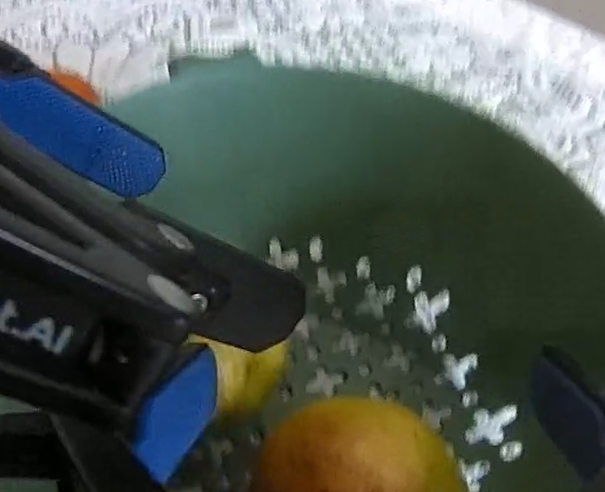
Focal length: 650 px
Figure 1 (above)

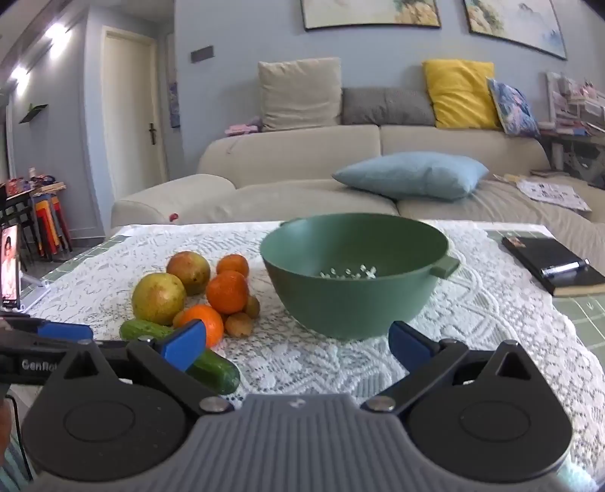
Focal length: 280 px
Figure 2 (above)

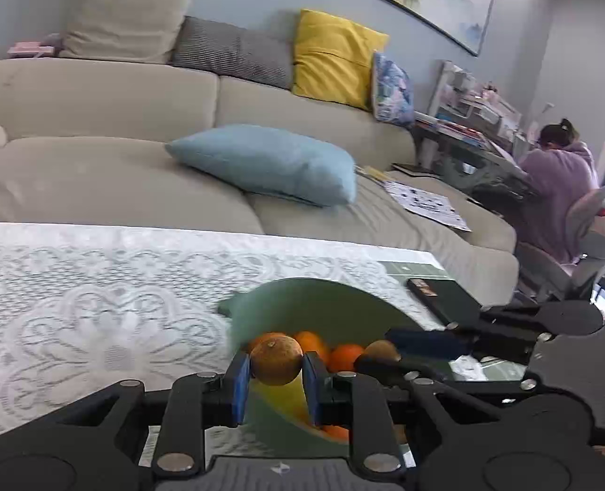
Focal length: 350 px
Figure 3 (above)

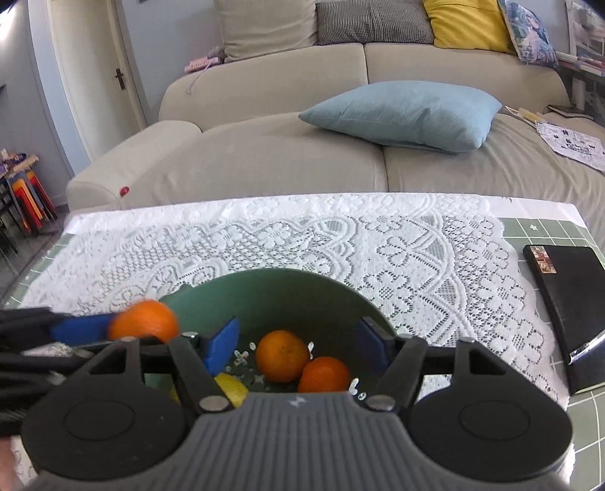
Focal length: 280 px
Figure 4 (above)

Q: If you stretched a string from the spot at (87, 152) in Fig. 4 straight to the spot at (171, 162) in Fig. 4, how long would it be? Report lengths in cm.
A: My estimate is 192.0 cm.
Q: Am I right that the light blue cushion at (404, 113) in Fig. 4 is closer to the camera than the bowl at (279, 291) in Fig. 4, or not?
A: No.
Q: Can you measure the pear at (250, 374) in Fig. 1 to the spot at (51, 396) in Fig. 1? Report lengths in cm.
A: About 12.5 cm apart.
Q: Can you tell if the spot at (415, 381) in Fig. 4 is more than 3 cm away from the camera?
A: Yes.
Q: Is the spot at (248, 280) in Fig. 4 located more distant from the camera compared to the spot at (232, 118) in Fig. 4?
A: No.
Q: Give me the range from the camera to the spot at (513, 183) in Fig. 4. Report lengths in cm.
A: About 42.8 cm from the camera.
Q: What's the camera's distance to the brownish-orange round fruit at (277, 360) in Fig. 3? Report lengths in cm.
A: I'd estimate 15.0 cm.
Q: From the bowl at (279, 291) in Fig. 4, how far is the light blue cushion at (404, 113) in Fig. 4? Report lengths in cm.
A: It's about 49.4 cm.
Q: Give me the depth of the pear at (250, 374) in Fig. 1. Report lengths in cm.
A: The camera is 19.6 cm from the pear at (250, 374) in Fig. 1.
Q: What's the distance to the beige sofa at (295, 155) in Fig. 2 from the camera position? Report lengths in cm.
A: The camera is 134.8 cm from the beige sofa at (295, 155) in Fig. 2.
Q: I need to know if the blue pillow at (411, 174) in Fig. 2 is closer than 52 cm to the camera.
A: No.
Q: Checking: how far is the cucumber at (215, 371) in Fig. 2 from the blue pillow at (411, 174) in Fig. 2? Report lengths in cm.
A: Somewhere around 74.5 cm.
